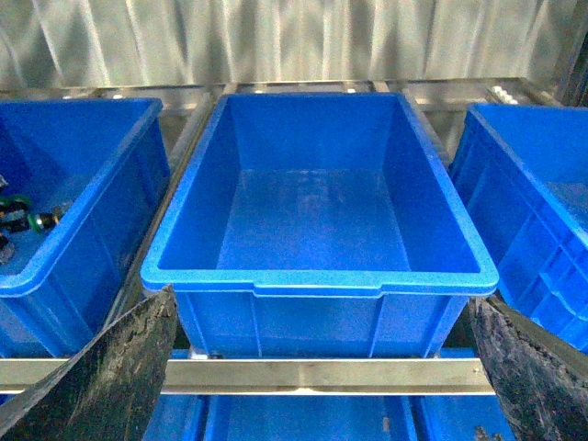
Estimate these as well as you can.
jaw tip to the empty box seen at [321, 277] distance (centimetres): 25
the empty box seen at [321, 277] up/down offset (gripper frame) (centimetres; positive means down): 15
